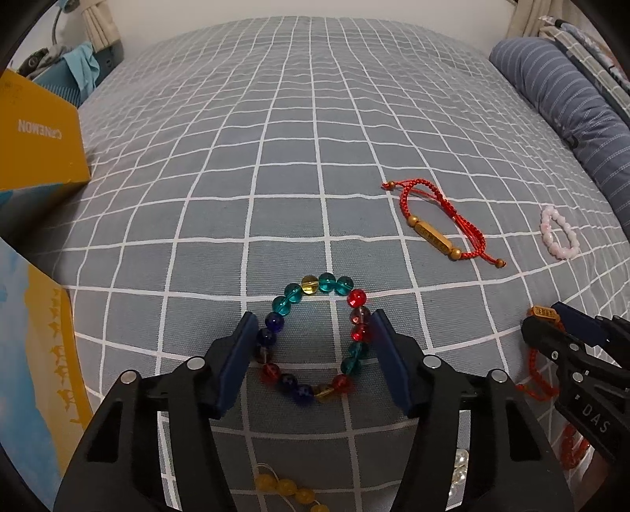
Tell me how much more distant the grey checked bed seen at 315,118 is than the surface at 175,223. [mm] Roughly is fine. Approximately 76 millimetres.
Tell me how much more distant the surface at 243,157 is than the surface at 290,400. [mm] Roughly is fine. Approximately 87 millimetres.
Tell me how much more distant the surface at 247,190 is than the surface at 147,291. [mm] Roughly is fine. Approximately 43 millimetres.
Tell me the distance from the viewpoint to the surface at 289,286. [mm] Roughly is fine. Approximately 128 millimetres.
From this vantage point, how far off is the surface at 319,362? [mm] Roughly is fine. Approximately 110 millimetres.
